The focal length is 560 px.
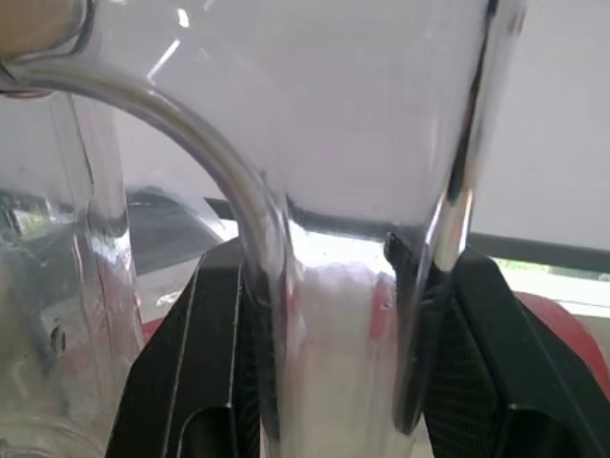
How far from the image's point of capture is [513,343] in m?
0.069

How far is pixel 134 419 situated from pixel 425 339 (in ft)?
0.125

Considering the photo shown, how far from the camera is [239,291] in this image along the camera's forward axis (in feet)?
0.235

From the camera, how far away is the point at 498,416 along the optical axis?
0.212 feet

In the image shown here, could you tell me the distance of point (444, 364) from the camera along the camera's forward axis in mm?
73

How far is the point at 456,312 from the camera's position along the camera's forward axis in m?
0.072

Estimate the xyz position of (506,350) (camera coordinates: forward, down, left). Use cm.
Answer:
(6.8, 1.4, -2.3)

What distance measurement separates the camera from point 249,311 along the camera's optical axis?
73mm

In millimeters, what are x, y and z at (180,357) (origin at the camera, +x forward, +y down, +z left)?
(63, 15, 14)

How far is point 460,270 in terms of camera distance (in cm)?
7.5

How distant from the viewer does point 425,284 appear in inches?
2.98

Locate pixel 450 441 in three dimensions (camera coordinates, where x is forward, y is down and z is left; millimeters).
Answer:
(72, 26, -18)

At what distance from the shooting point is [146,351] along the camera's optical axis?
0.063 m
